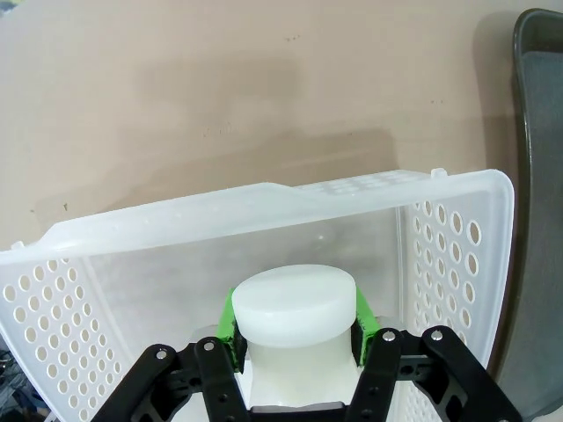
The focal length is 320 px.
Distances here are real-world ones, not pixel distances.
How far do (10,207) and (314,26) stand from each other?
0.718 feet

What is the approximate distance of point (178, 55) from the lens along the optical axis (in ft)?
0.45

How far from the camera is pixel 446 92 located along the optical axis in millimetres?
137

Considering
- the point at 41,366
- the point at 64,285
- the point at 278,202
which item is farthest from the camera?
the point at 64,285

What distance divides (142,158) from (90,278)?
0.09 meters

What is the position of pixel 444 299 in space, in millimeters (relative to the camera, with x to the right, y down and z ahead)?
(70, 36, 121)

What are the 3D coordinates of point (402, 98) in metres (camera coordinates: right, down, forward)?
(0.059, -0.057, 0.140)

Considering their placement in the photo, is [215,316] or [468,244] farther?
[215,316]

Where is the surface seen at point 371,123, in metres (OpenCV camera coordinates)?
(0.043, -0.044, 0.144)

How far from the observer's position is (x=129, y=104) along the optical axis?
0.470 feet

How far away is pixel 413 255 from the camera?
15.3 cm

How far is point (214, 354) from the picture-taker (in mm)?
95

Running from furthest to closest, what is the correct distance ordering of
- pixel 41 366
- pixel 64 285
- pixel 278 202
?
pixel 64 285
pixel 41 366
pixel 278 202

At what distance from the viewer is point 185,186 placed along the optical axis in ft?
0.51

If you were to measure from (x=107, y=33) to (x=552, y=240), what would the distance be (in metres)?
0.30

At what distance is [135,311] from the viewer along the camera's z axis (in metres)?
0.18

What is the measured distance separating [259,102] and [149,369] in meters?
0.12

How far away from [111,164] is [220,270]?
8.3 centimetres

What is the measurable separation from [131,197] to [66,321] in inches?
3.27

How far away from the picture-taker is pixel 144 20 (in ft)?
0.43

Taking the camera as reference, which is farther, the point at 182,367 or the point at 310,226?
the point at 310,226

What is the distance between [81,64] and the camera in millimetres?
136

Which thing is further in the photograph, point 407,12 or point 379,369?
point 407,12
